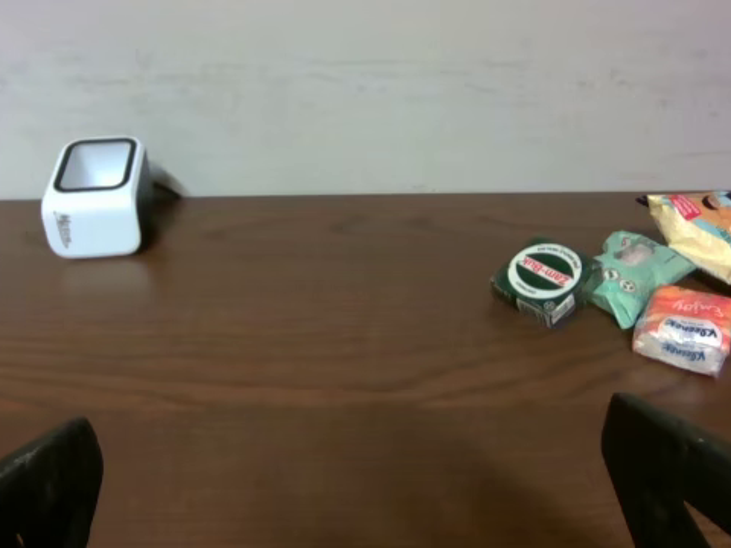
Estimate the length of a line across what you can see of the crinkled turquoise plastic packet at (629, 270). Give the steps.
Actual size: about 6.0 cm
Edges: (603, 243), (652, 293)
Size in the image = sqrt((652 - 603)^2 + (293 - 243)^2) = 70 px
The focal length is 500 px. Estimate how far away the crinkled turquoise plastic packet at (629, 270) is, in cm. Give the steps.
Distance from the camera = focal length * actual size / size in the image = 500 * 6.0 / 70 = 42.9 cm
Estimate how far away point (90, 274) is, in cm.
45.9
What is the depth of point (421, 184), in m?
0.593
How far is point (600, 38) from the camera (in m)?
0.512
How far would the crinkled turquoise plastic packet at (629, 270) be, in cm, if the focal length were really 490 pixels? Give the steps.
Distance from the camera = focal length * actual size / size in the image = 490 * 6.0 / 70 = 42.0 cm
